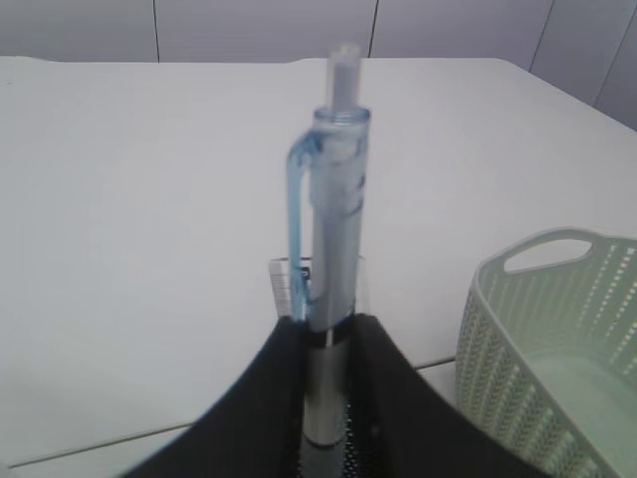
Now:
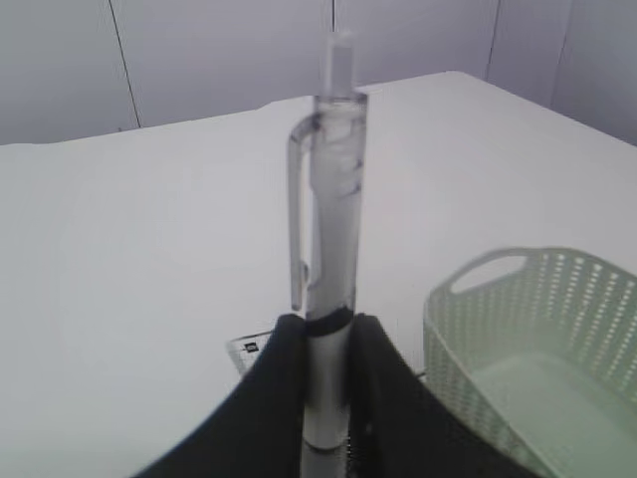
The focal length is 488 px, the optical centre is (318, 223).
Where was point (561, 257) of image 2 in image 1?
[630, 251]
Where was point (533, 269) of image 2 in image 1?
[596, 260]
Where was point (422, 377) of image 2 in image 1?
[445, 363]
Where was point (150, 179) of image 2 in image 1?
[165, 108]
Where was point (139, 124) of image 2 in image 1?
[160, 58]
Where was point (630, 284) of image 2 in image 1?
out of view
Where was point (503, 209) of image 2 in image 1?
[545, 201]
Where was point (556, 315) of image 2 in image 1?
[608, 317]
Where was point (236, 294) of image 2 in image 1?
[245, 240]
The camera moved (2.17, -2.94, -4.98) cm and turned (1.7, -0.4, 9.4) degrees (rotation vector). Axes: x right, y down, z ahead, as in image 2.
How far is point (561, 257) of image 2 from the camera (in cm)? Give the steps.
Match in image 1: (630, 251)
Lens distortion: small
Corrected for the turn = (630, 251) rotated by (-1.7, 0.4, -9.4) degrees = (637, 214)
Shift in x = 637 - 561 = 76 px
Pixels from centre = 637 - 318 = 319 px
Depth = (focal length × move right - pixels from centre × move ahead) / shift = (488 × 2.17 - 319 × (-4.98)) / 76 = (1058.96 - (-1588.62)) / 76 = 2647.58 / 76 = 34.8 cm
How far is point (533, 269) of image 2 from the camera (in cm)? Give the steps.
Match in image 1: (596, 260)
Lens distortion: small
Corrected for the turn = (596, 260) rotated by (-1.7, 0.4, -9.4) degrees = (604, 228)
Shift in x = 604 - 533 = 71 px
Pixels from centre = 604 - 318 = 286 px
Depth = (focal length × move right - pixels from centre × move ahead) / shift = (488 × 2.17 - 286 × (-4.98)) / 71 = (1058.96 - (-1424.28)) / 71 = 2483.24 / 71 = 35.0 cm
